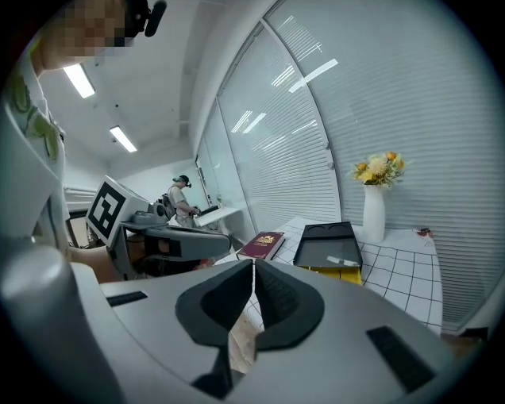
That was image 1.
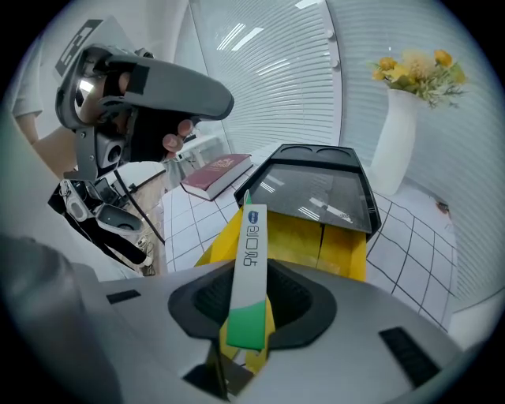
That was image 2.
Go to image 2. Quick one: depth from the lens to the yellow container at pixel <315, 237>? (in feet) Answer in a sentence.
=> The camera sees the yellow container at pixel <315, 237> at a depth of 0.6 ft.
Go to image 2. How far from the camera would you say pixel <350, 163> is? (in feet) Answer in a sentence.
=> The z-distance from the camera to pixel <350, 163> is 0.7 ft.
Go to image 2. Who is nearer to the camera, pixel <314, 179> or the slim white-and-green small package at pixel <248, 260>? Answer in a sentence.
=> Of pixel <314, 179> and the slim white-and-green small package at pixel <248, 260>, the shallower in depth is the slim white-and-green small package at pixel <248, 260>.
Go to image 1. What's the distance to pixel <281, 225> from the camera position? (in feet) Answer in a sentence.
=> The camera sees pixel <281, 225> at a depth of 3.6 ft.
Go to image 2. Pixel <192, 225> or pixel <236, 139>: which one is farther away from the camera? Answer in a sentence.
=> Of pixel <192, 225> and pixel <236, 139>, the more distant from the viewpoint is pixel <236, 139>.
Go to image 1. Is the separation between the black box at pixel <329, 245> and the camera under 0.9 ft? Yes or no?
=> no
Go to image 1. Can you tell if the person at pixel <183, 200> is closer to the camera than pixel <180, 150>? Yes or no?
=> yes
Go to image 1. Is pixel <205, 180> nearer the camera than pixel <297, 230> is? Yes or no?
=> no
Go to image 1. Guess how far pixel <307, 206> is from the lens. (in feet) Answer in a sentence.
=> The camera is separated from pixel <307, 206> by 2.6 ft.
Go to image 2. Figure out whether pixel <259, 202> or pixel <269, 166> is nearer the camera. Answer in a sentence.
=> For pixel <269, 166> versus pixel <259, 202>, closer to the camera is pixel <259, 202>.
